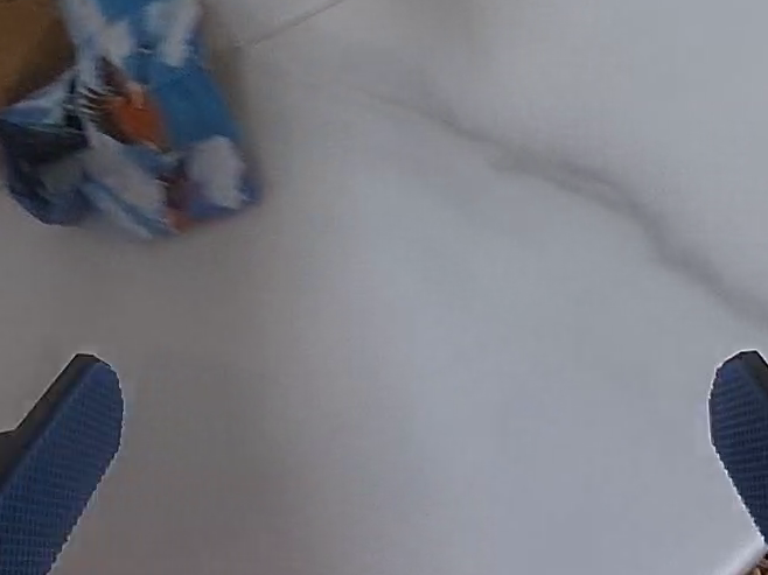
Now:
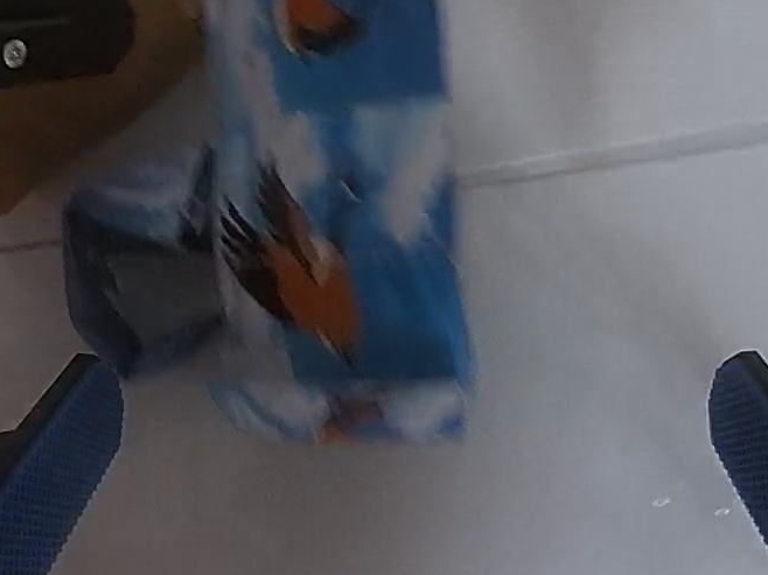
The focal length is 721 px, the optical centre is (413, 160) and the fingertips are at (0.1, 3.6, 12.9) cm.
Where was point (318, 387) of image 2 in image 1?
[151, 174]
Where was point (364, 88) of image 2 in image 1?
out of view
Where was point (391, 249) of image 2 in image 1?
[171, 71]
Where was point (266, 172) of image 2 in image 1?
[102, 58]
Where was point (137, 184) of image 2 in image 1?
[35, 97]
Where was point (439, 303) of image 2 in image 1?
[204, 91]
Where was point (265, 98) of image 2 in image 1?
[96, 20]
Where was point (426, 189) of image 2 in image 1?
[185, 32]
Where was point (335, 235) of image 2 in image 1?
[142, 76]
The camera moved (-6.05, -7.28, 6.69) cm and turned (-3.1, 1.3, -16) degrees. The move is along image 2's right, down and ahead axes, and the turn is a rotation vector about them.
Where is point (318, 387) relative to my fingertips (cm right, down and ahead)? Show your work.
Match in image 1: (151, 174)
Lens distortion: small
Corrected for the turn = (151, 174) rotated by (3.1, -1.3, 16) degrees = (143, 60)
Shift in y = 60 − 387 = -327 px
Pixels from centre = 60 − 160 = -100 px
Depth = (focal length × move down − pixels from centre × move ahead) ÷ shift = (721 × (-7.28) − (-100) × 6.69) ÷ (-327) = (-5248.88 − (-669)) ÷ (-327) = -4579.88 ÷ (-327) = 14.0 cm
Right of the camera ≈ -1.9 cm
Down from the camera ≈ 4.6 cm
Offset = (right, down, depth) − fingertips = (-1.9, 4.6, 14.0) − (0.1, 3.6, 12.9) = (-2.0, 1.0, 1.1) cm
Would closing now pinch that exact spot? maybe
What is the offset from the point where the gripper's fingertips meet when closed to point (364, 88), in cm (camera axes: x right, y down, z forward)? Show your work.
Match in image 1: out of view, so can't triangulate
Depth by eye ≈ 13.9 cm
Right of the camera = (x − centre x) × depth ÷ focal length = (364 − 413) × 13.9 ÷ 721 = -0.9 cm
Down from the camera = (y − centre y) × depth ÷ focal length = (88 − 160) × 13.9 ÷ 721 = -1.4 cm
Offset = (right, down, depth) − fingertips = (-0.9, -1.4, 13.9) − (0.1, 3.6, 12.9) = (-1.0, -5.0, 1.0) cm
Would closing now pinch that exact spot? no
